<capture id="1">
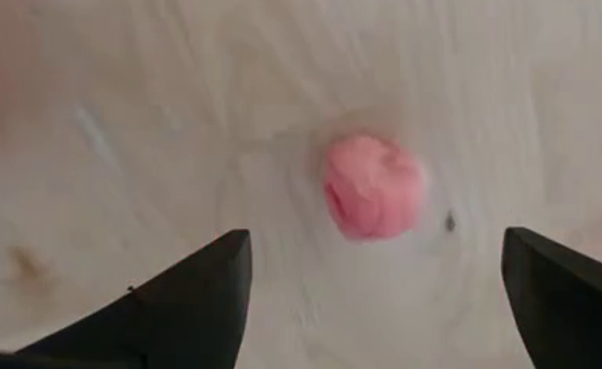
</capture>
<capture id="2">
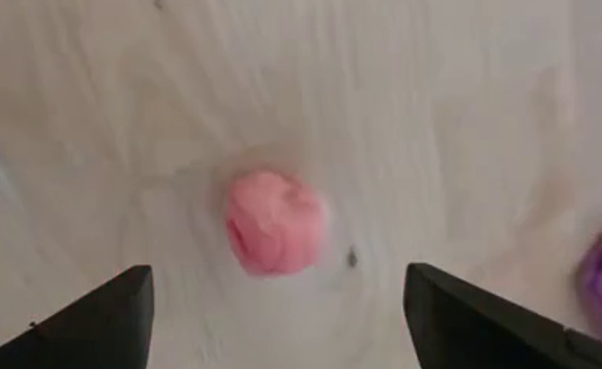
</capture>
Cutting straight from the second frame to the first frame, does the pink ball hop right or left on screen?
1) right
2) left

1) right

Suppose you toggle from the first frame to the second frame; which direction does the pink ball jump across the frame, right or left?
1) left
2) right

1) left

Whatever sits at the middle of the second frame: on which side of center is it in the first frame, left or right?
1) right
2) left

1) right

